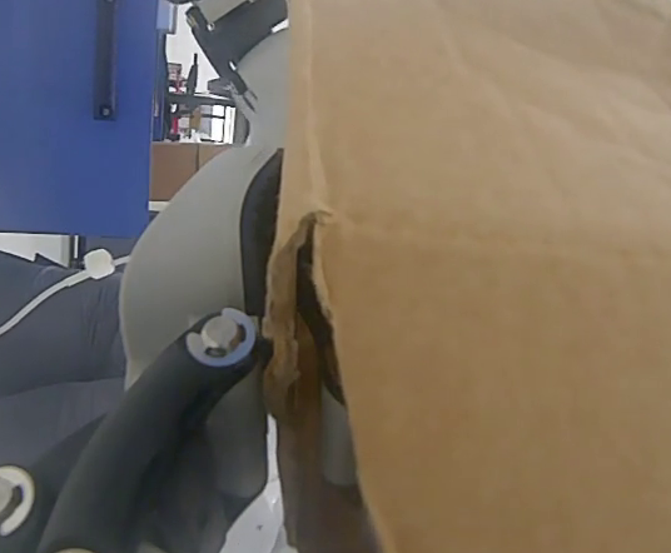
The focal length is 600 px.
1. how far away is point [374, 249] from the camera in this shot
Round it.
8 cm
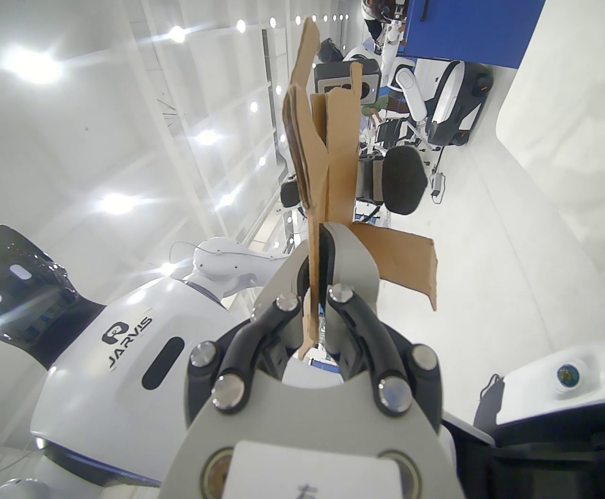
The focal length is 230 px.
2. how far away is the carton at [331, 142] from the camera in this shot
Round it.
12 cm
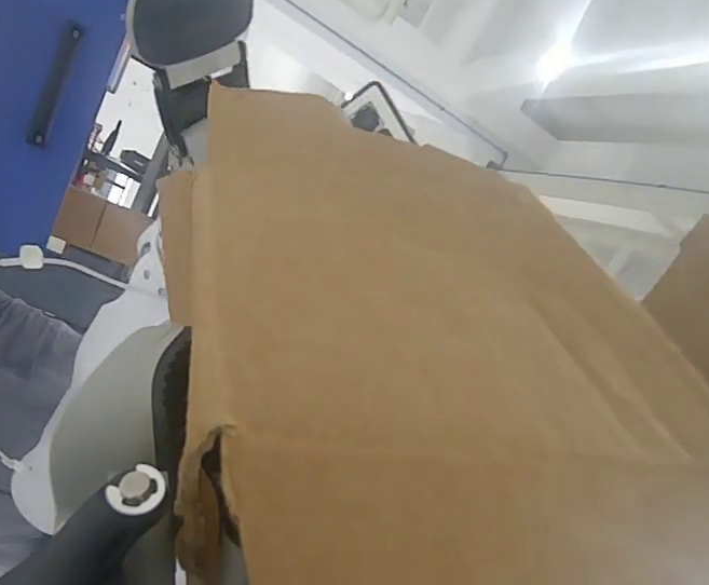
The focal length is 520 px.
3. how far away is point [578, 126] from the camera in this shot
Round it.
618 cm
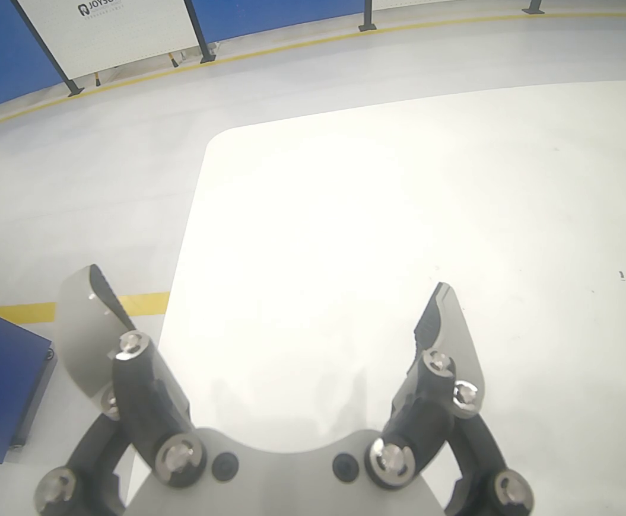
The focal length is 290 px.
4. how far away is point [518, 327] from the camera in this shot
Round it.
27 cm
